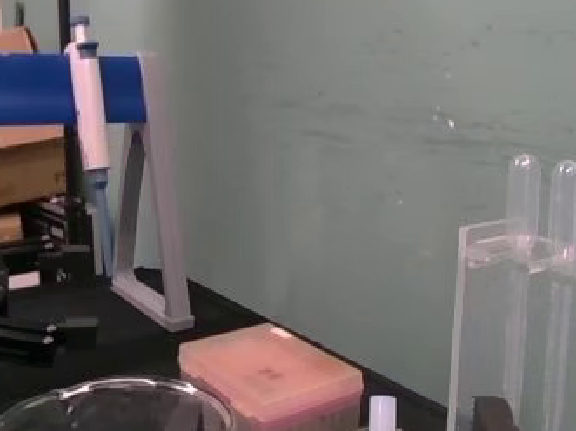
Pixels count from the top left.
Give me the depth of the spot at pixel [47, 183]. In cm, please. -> 188.8
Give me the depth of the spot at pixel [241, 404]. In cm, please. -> 44.6
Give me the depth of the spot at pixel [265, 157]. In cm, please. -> 118.8
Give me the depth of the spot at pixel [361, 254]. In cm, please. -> 101.2
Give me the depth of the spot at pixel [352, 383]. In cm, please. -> 46.9
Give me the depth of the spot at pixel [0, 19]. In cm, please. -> 254.3
